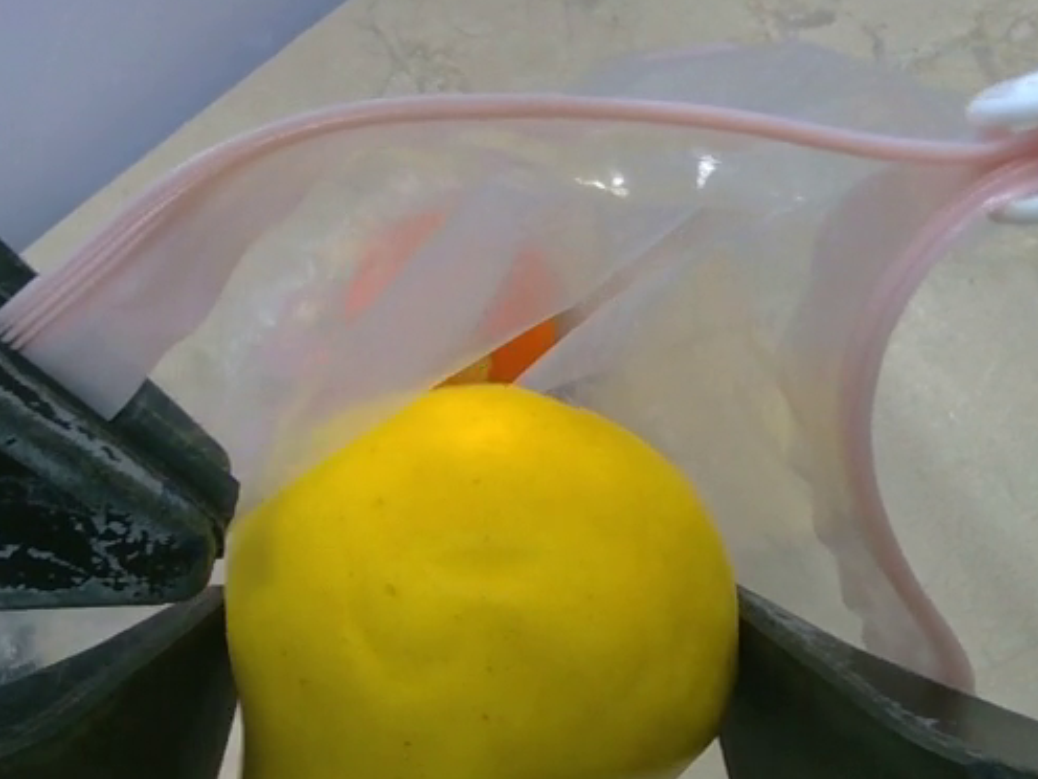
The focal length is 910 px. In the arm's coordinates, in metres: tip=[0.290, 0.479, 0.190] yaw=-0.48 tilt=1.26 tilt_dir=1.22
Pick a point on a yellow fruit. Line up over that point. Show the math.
Yellow fruit: pixel (484, 625)
Going straight down, the gripper lands at: (464, 599)
Error right in the image ≈ 0.019 m
Error up in the image ≈ -0.016 m
Image right, in the arm's axes = (cos(yaw), sin(yaw)) = (cos(-0.48), sin(-0.48)) = (0.887, -0.462)
Image up, in the arm's axes = (-sin(yaw), cos(yaw)) = (0.462, 0.887)
Move = error right · image right + error up · image up = 0.019 · (0.887, -0.462) + (-0.016) · (0.462, 0.887) = (0.009, -0.023) m
Target = tip + move = (0.290, 0.479) + (0.009, -0.023) = (0.299, 0.456) m
Distance to move = √(0.009² + (-0.023)²) = 0.025 m
Already lined up (within 0.02 m)? 0.025 ≥ 0.02, so no
